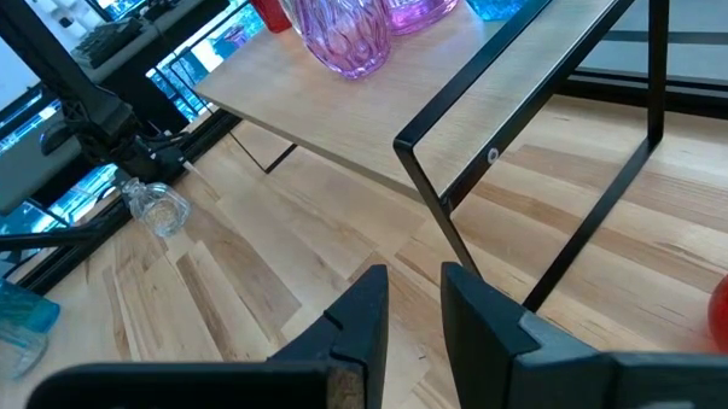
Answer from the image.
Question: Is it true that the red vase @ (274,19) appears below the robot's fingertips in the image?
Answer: no

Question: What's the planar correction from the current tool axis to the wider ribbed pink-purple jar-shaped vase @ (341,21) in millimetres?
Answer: 33 mm to the left / 82 mm up

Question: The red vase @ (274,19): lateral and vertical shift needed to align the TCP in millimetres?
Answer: 125 mm to the left / 105 mm up

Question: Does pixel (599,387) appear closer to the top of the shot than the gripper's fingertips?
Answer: no

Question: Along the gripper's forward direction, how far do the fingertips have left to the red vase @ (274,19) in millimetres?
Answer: 385 mm

